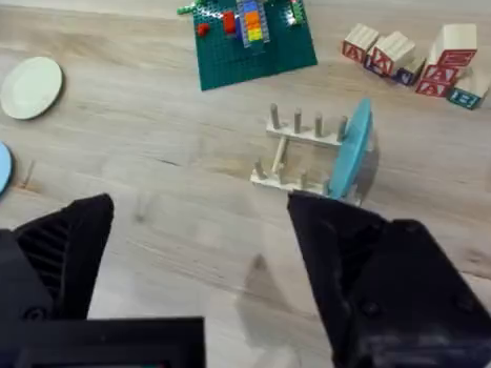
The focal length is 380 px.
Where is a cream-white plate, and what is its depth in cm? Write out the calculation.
Position in the image: (33, 83)
Opposite edges: (6, 113), (56, 63)
Size in the image = √((56 - 6)² + (113 - 63)²) = 71 px
Real size ≈ 11.4 cm
Distance = focal length × real size / size in the image = 380 × 11.4 / 71 = 61.0 cm
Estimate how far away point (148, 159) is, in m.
0.530
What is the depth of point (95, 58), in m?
0.618
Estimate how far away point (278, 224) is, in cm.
45.4
